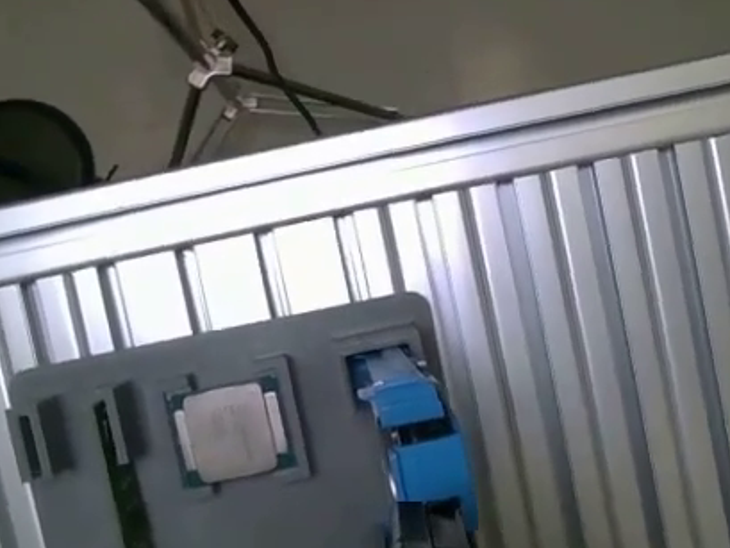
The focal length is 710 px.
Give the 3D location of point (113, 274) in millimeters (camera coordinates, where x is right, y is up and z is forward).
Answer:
(-123, 0, 345)

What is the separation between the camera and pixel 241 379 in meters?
0.33

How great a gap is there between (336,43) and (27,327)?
0.90 meters

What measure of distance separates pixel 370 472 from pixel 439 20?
96.3cm

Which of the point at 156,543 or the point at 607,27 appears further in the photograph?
the point at 607,27

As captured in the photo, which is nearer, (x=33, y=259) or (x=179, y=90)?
(x=33, y=259)

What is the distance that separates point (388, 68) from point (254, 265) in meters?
0.86

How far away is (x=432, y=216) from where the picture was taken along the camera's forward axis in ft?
1.13

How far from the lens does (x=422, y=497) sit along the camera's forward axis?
0.589 ft

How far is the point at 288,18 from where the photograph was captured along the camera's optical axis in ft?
3.75

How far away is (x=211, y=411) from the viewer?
0.32 meters

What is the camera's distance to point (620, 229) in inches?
13.59

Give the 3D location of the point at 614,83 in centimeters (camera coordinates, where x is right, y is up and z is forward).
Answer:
(12.2, 9.3, 34.8)

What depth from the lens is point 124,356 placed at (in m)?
0.33

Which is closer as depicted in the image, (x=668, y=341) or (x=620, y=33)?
(x=668, y=341)

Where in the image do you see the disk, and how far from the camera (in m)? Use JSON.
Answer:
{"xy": [411, 432], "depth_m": 0.196}

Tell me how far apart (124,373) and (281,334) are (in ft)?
0.25

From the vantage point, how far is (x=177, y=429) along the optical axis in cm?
32.2
